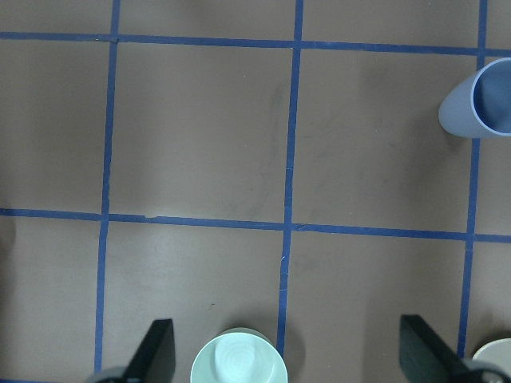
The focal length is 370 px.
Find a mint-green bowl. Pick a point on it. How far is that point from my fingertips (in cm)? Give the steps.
Where the fingertips would meet: at (284, 326), depth ≈ 16.0 cm
Mint-green bowl: at (239, 360), depth ≈ 48.1 cm
Forward = object depth - fingertip depth = 48.1 - 16.0 = 32.1 cm
Right of the fingertips ≈ -3.5 cm
Down from the fingertips ≈ 16.0 cm
Distance = √(forward² + right² + down²) = √(32.1² + (-3.5)² + 16.0²) = 36.0 cm
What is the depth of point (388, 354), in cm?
47.7
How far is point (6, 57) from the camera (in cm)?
48.4
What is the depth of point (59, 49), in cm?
48.1
